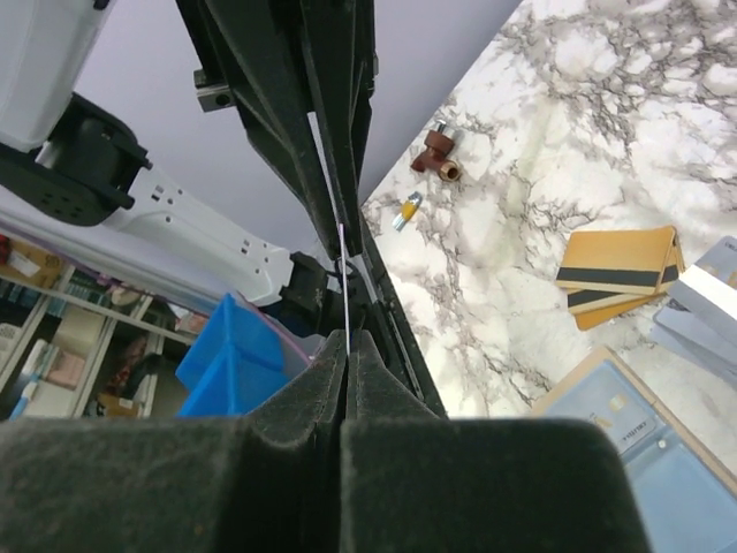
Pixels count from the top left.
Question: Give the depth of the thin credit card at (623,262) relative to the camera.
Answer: 35.6 cm

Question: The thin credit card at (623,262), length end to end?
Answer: 8.3 cm

